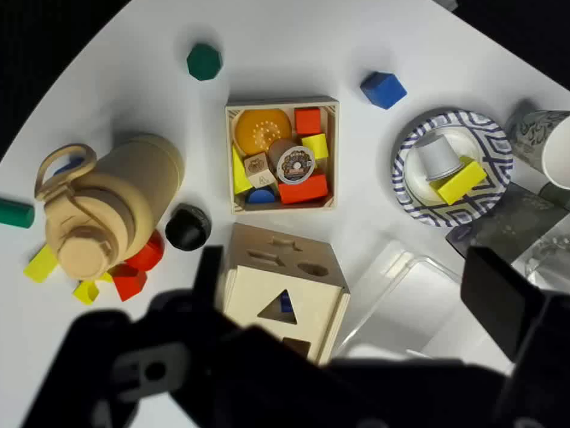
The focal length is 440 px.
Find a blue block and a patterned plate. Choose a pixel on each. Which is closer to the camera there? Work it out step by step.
Blue block: pixel (382, 88), depth: about 49.9 cm
Patterned plate: pixel (476, 135), depth: about 56.8 cm
Depths: 49.9 < 56.8
Answer: blue block
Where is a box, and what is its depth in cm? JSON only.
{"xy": [323, 102], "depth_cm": 50.6}
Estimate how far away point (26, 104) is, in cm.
134.6
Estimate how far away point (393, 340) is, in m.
0.689
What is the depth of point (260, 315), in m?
0.516
